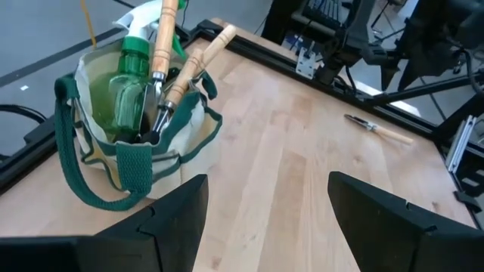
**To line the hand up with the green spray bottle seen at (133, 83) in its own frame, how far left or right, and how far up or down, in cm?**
Shift 13 centimeters left and 2 centimeters up.

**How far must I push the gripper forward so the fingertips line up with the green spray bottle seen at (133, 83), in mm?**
Close to 178 millimeters.

